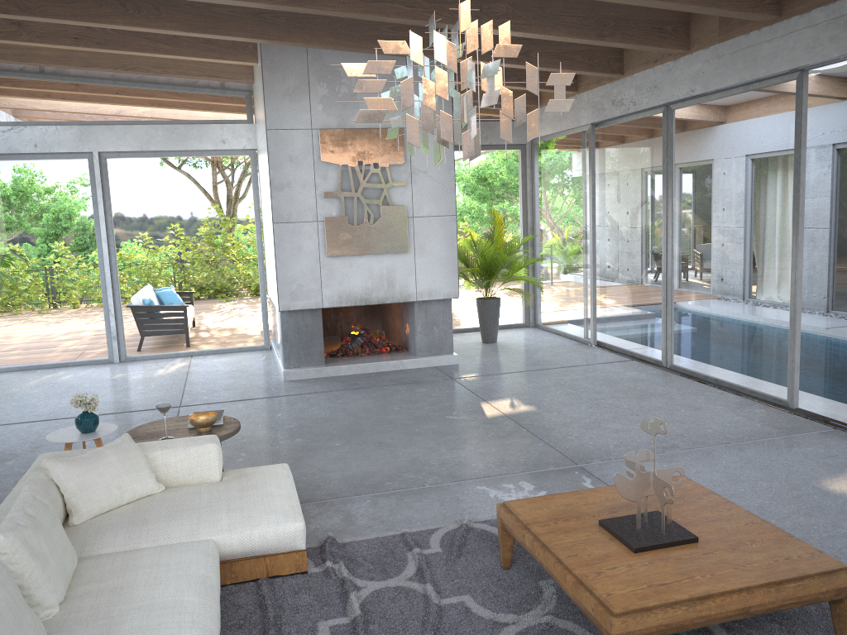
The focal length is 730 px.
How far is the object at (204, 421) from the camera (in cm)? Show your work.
Edge pixels: (188, 420), (217, 420)
True size ≈ 18.1 cm
Size in pixels = 217 − 188 = 29 px
Distance from the camera = focal length × true size / size in pixels = 730 × 18.1 / 29 = 455.6 cm
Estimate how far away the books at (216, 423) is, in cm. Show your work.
Edge pixels: (188, 421), (223, 417)
True size ≈ 23.5 cm
Size in pixels = √((223 − 188)² + (421 − 417)²) = 35 px
Distance from the camera = focal length × true size / size in pixels = 730 × 23.5 / 35 = 490.1 cm
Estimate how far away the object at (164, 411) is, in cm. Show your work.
Edge pixels: (163, 403), (166, 439)
True size ≈ 22.6 cm
Size in pixels = √((166 − 163)² + (439 − 403)²) = 36 px
Distance from the camera = focal length × true size / size in pixels = 730 × 22.6 / 36 = 458.3 cm
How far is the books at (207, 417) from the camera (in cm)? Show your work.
Edge pixels: (188, 421), (223, 417)
True size ≈ 23.0 cm
Size in pixels = √((223 − 188)² + (421 − 417)²) = 35 px
Distance from the camera = focal length × true size / size in pixels = 730 × 23.0 / 35 = 479.7 cm
